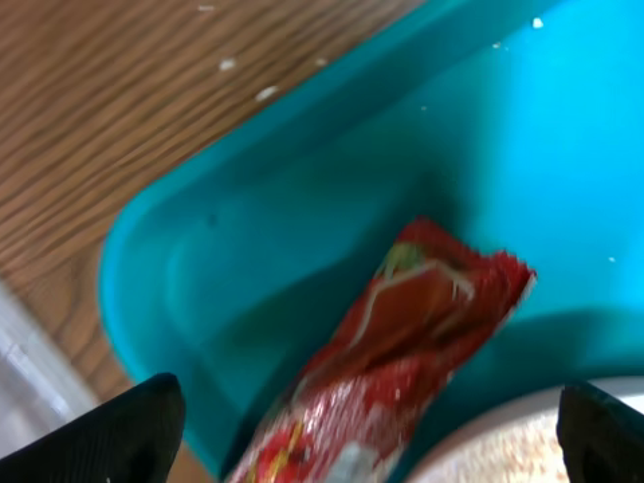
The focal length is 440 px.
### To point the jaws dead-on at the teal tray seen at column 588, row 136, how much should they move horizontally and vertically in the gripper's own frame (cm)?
The gripper should go 6.0 cm to the right and 4.6 cm up.

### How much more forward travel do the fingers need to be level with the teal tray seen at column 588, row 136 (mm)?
Roughly 50 mm ahead of the tips.

